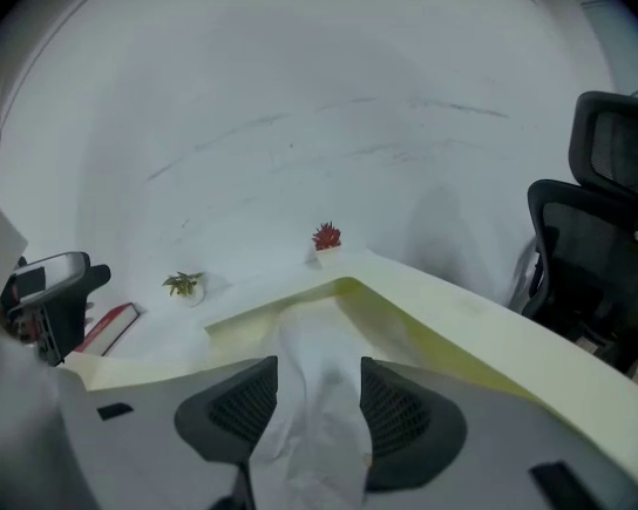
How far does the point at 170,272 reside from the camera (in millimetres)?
369

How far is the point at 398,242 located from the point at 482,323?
348 millimetres

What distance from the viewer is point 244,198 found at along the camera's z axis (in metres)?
0.343

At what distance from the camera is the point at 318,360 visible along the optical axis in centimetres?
14.7

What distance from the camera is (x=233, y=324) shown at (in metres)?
0.181

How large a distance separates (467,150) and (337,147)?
1.159 feet

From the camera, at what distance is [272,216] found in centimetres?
36.2

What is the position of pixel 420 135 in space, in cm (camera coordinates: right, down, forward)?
(22.7, -27.6, 33.2)

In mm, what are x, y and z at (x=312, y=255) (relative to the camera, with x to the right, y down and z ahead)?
(-15, 0, 400)

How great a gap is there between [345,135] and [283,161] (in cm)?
13.5

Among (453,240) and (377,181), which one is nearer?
(377,181)

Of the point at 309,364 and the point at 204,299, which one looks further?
the point at 204,299

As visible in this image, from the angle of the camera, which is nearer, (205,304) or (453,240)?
(205,304)

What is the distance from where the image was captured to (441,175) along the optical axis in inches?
14.42

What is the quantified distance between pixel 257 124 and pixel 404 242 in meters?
0.415

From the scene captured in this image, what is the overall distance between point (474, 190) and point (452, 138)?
0.512 feet

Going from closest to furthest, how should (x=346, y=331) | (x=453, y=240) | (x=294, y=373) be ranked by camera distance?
1. (x=294, y=373)
2. (x=346, y=331)
3. (x=453, y=240)

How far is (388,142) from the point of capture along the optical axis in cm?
33.4

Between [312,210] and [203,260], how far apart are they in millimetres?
277

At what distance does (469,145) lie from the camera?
34.3 centimetres

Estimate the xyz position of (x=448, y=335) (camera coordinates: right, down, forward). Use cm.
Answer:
(8.0, 4.8, 8.7)

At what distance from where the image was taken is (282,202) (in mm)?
355

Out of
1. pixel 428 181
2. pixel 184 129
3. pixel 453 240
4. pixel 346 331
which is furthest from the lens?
pixel 453 240
